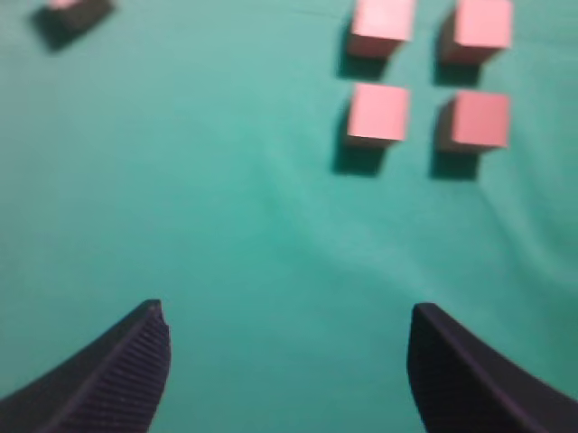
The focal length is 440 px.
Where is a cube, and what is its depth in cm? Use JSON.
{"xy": [476, 32], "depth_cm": 26.0}
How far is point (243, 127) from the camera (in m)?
0.279
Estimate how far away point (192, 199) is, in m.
0.273
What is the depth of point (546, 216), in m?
0.284
